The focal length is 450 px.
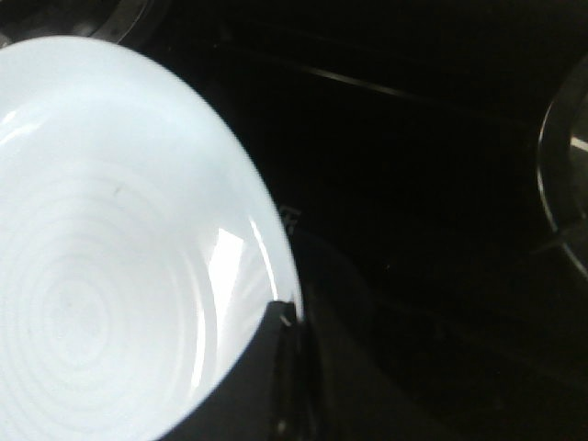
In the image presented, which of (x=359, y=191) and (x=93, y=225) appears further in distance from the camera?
(x=359, y=191)

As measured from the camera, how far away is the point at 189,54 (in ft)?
1.008

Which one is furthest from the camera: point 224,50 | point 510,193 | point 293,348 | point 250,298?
point 224,50

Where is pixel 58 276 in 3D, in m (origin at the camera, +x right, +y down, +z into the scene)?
(-0.077, 0.022, 0.151)

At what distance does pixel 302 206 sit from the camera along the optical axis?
0.261 m

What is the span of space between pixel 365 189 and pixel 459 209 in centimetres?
5.1

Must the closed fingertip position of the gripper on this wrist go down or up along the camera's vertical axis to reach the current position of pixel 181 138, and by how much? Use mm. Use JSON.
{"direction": "up", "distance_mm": 54}

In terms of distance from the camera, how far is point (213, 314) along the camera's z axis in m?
0.138

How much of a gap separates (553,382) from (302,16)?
0.811 ft

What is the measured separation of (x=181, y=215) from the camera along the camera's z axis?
0.141m

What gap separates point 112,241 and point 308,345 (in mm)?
82

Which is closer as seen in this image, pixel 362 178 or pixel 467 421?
pixel 467 421

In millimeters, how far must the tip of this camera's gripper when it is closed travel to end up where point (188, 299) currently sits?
42

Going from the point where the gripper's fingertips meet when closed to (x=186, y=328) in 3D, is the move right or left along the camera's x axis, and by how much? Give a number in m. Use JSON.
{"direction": "left", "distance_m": 0.035}

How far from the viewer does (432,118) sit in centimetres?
25.5

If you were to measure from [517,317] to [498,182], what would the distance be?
6.9 cm

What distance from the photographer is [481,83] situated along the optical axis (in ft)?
0.834

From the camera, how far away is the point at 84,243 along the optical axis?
14.9cm

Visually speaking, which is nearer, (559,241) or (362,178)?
(559,241)

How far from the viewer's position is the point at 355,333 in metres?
0.237

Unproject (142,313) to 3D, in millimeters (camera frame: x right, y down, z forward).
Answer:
(-47, 33, 144)

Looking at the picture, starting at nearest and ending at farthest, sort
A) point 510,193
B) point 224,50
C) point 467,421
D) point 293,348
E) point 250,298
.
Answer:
point 293,348, point 250,298, point 467,421, point 510,193, point 224,50

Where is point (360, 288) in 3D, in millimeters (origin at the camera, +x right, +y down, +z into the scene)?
(37, 42, 242)

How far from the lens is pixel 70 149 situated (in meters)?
0.150

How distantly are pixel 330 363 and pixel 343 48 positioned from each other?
9.31 inches

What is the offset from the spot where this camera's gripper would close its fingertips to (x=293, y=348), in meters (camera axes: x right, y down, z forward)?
(-0.002, -0.004, -0.026)

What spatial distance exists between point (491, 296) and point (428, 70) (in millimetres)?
130
